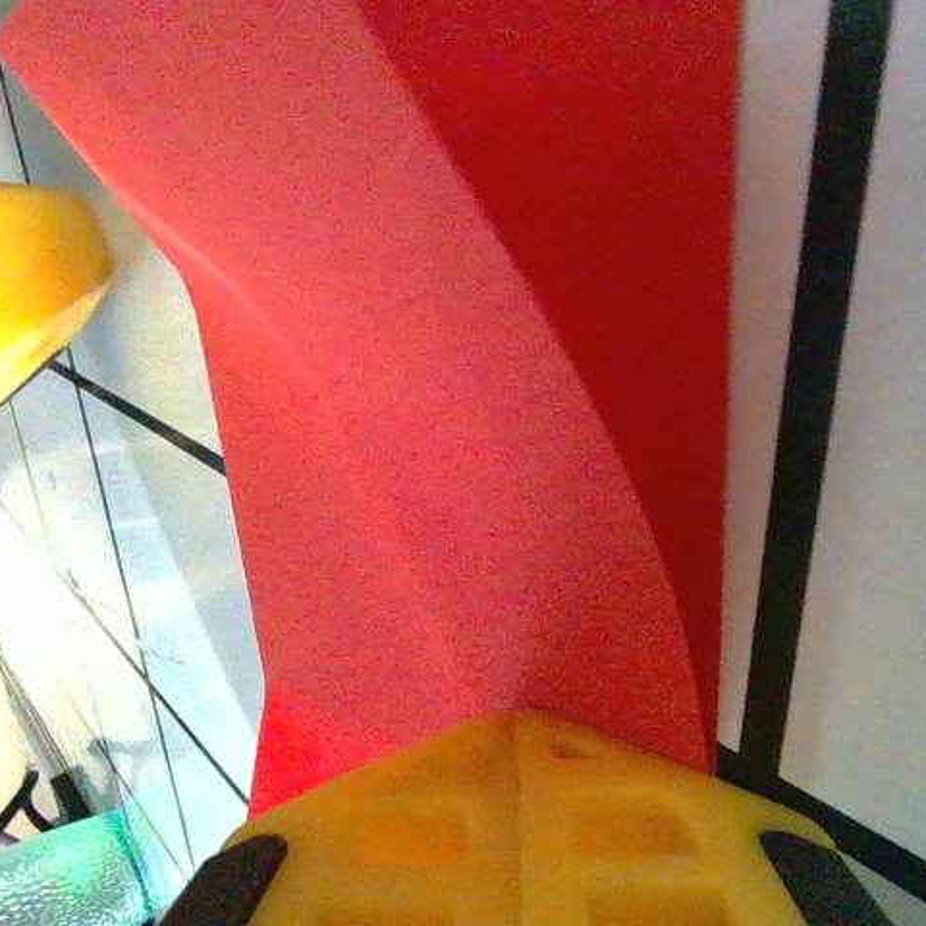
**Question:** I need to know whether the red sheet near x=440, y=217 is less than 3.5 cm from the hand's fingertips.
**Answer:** No.

